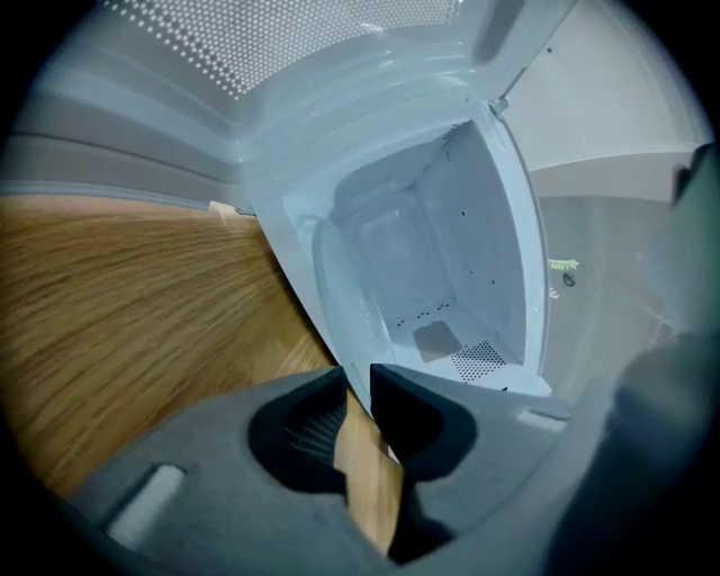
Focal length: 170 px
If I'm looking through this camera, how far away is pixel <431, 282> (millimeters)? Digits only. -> 380
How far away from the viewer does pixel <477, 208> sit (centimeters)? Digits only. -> 15.6
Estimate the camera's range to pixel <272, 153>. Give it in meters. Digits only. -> 0.086
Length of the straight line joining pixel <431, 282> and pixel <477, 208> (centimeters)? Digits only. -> 24.0
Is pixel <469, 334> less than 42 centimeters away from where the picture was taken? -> yes
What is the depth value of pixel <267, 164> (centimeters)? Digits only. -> 9.3
